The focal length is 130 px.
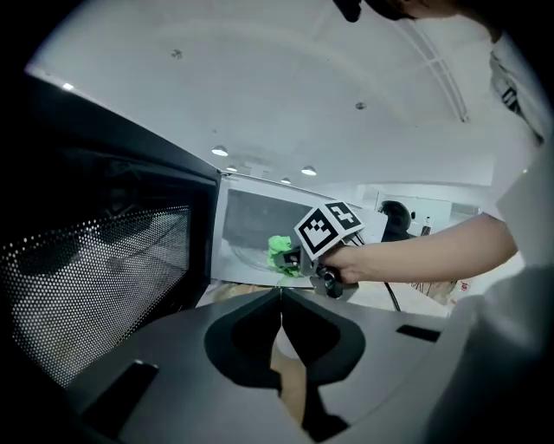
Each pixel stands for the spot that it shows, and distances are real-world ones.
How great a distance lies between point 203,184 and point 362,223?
257 millimetres

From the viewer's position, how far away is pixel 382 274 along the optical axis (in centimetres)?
15.0

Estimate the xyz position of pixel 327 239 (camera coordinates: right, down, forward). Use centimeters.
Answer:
(6.8, 2.3, 17.6)

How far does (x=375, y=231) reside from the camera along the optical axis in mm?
314

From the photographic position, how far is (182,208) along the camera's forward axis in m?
0.166

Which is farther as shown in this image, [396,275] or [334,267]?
[334,267]

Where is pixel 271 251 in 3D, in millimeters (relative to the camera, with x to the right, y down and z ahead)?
(-18, 69, 320)

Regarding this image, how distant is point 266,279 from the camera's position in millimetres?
314

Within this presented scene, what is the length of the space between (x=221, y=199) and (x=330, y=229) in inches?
8.91

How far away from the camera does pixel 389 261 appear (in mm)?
143

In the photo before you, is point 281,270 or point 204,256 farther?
point 281,270

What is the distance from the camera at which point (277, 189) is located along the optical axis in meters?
0.285

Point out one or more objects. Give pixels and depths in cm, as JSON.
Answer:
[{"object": "cloth", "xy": [278, 249], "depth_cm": 30.8}]

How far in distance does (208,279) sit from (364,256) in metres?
0.295

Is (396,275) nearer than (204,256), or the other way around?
(396,275)

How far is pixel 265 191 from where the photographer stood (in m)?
0.282

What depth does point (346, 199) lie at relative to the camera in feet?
16.488

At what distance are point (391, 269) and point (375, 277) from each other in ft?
0.092
